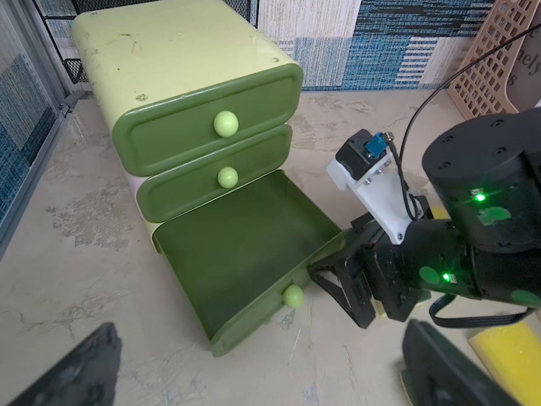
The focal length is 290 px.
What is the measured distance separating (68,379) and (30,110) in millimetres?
632

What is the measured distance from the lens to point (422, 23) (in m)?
0.596

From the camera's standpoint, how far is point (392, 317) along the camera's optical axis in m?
0.267

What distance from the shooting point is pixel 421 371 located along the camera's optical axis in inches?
3.59

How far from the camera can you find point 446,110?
64.7 centimetres

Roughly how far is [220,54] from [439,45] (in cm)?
58.5

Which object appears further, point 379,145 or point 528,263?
point 379,145

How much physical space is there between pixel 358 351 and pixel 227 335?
0.500 feet

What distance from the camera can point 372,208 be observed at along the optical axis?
26.6 centimetres

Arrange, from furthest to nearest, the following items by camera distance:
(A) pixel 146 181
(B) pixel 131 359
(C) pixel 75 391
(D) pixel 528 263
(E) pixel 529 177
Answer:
(B) pixel 131 359, (A) pixel 146 181, (D) pixel 528 263, (E) pixel 529 177, (C) pixel 75 391

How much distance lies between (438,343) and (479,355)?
35.5 centimetres

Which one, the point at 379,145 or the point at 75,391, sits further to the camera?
the point at 379,145

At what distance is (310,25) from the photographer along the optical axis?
22.76 inches

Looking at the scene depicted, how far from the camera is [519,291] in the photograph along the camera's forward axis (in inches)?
7.48

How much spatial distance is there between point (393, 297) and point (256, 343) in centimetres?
16.9

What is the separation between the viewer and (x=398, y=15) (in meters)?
0.580

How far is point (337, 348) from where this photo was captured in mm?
353

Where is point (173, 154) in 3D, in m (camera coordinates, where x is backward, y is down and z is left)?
(-0.274, -0.045, 0.092)

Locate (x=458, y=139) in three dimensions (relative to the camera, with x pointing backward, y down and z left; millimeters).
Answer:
(-185, -39, -120)

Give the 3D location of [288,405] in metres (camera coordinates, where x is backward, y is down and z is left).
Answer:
(-0.320, 0.192, -0.018)

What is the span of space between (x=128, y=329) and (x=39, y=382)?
31.7cm

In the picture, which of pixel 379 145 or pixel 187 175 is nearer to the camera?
pixel 379 145

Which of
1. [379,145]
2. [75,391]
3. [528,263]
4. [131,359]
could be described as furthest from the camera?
[131,359]
